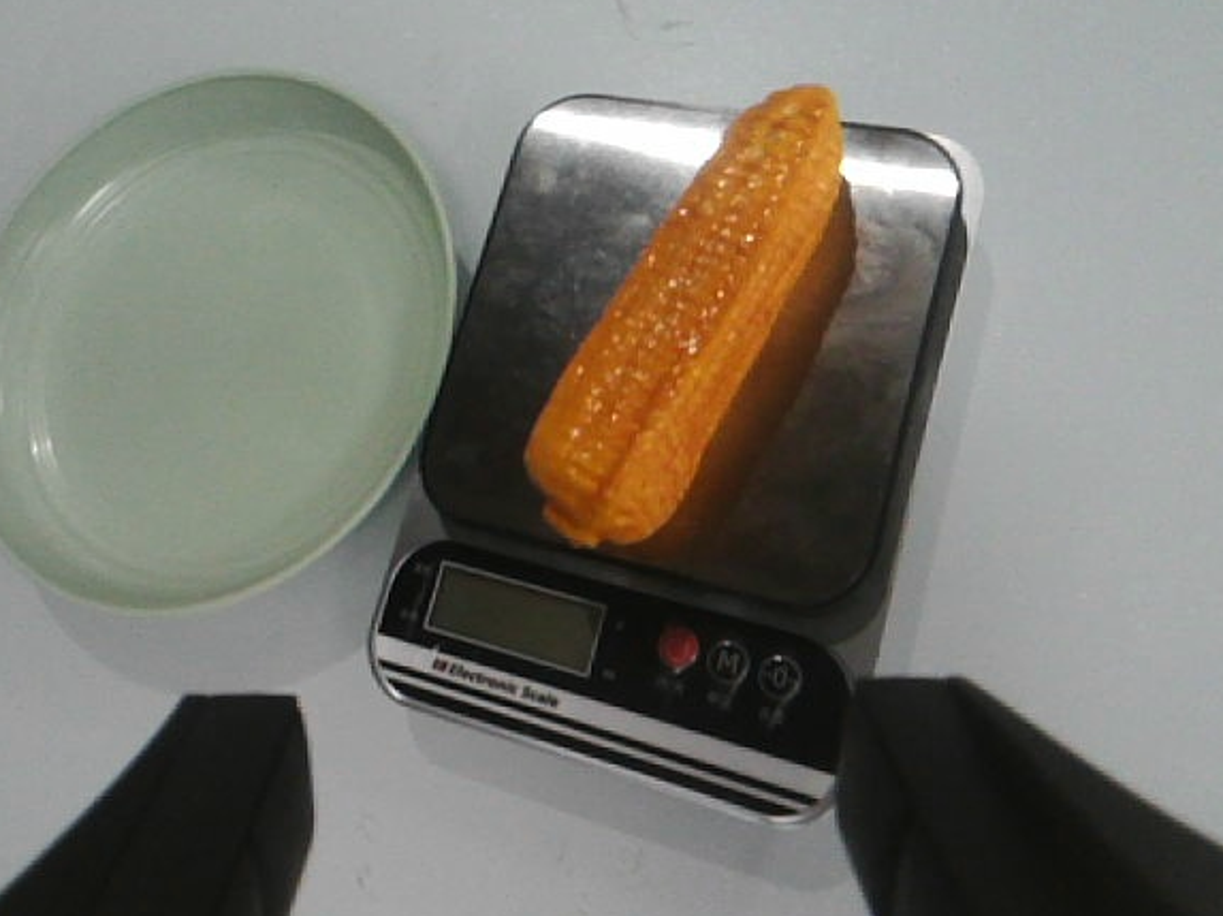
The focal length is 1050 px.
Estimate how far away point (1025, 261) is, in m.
0.327
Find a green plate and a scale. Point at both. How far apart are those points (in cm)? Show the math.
Green plate: pixel (208, 329), depth ≈ 39.3 cm
Scale: pixel (692, 662), depth ≈ 30.1 cm
Gap in the image plane ≈ 20.0 cm
Depth gap = 39.3 - 30.1 = 9.2 cm
Distance = √(gap in the image plane² + depth gap²) = √(20.0² + 9.2²) = 22.0 cm
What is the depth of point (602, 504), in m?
0.267
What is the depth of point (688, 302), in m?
0.272
